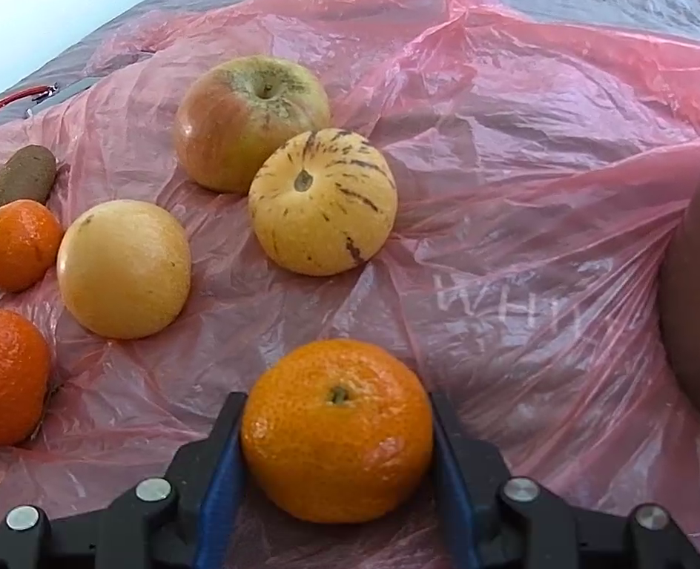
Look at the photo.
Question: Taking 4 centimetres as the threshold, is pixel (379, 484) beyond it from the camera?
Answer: yes

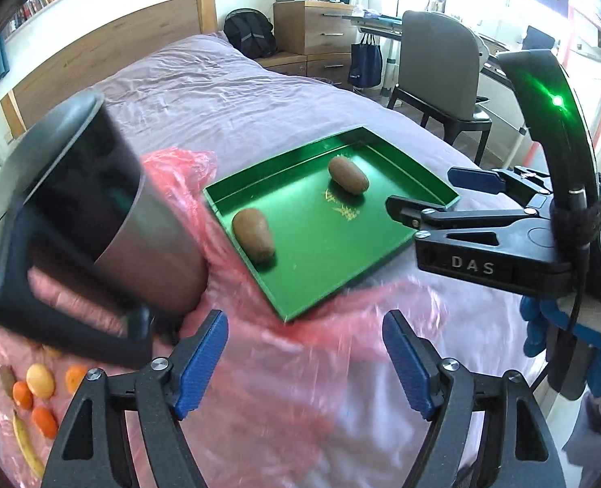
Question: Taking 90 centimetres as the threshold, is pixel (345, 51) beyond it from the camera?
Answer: yes

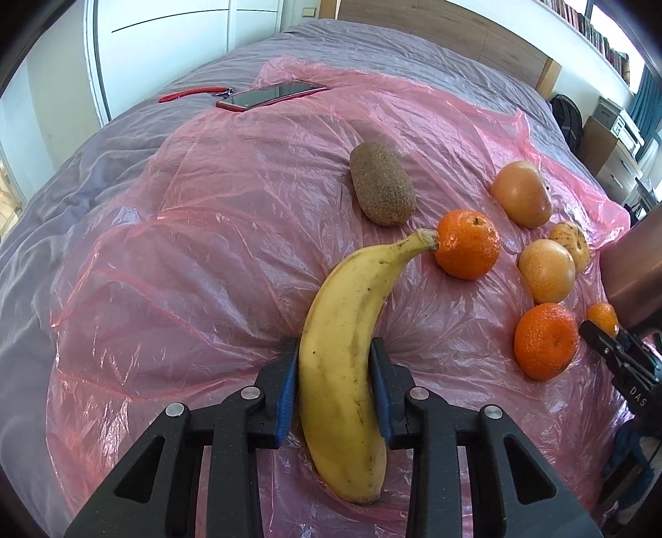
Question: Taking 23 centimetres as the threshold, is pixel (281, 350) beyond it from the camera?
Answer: no

